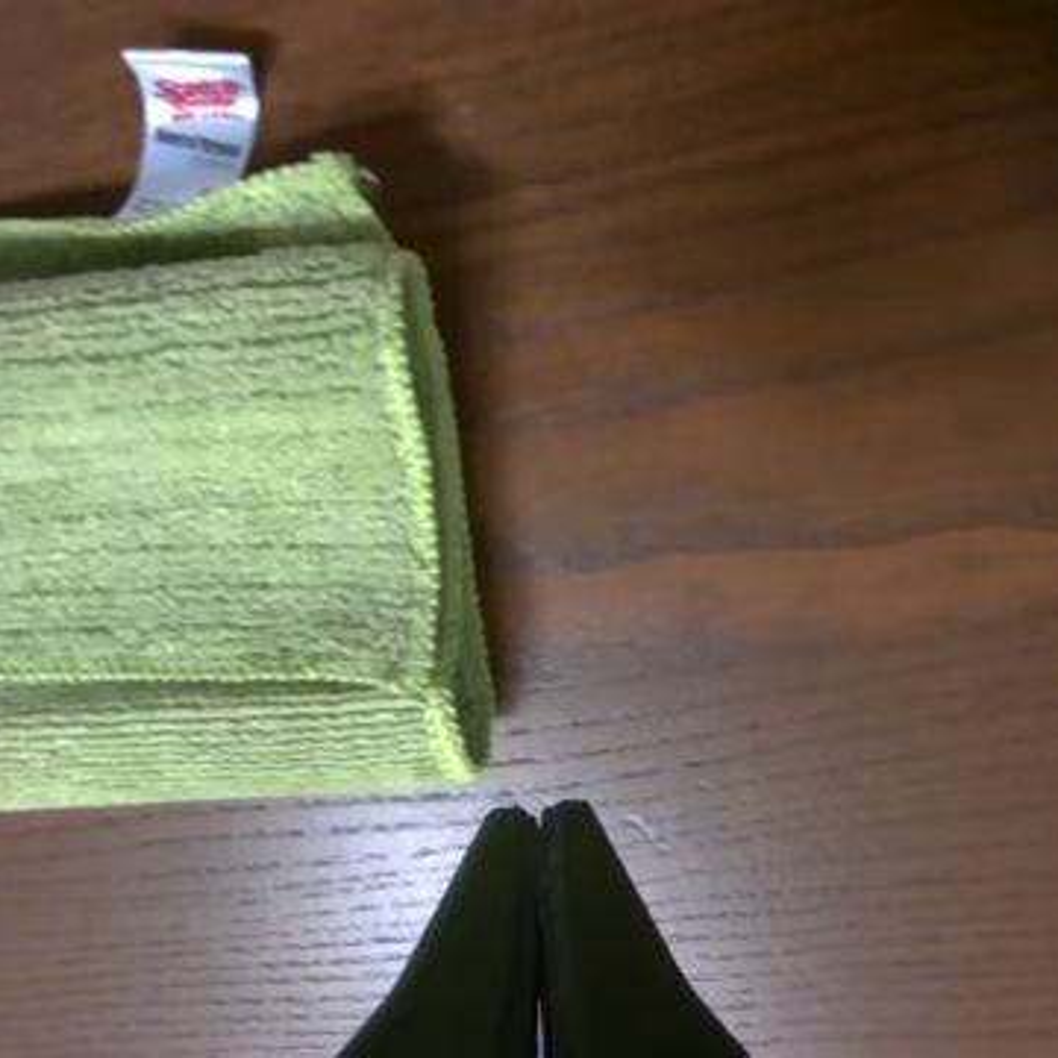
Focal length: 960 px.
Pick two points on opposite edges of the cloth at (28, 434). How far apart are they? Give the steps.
Actual size: about 10.7 cm
Edges: (18, 222), (47, 806)
Size in the image = sqrt((47 - 18)^2 + (806 - 222)^2) = 585 px
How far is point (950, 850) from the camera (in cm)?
16.7
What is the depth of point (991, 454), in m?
0.156
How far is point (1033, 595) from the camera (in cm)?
15.8
